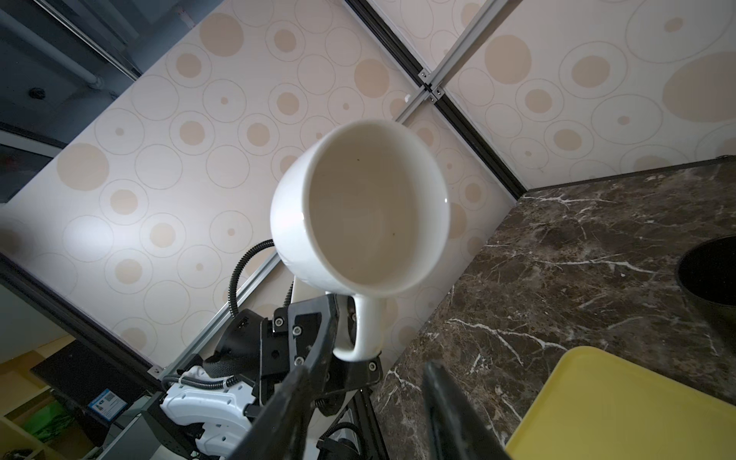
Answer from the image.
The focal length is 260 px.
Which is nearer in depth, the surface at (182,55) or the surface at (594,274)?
surface at (594,274)
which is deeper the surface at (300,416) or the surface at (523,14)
surface at (523,14)
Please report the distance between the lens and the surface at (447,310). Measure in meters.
0.674
